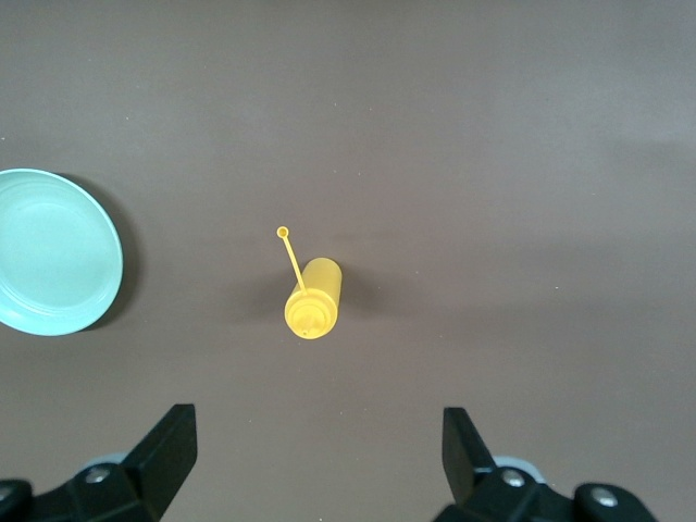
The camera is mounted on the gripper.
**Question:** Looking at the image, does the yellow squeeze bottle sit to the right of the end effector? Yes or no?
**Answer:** no

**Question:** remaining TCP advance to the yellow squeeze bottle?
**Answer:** ~20.4 cm

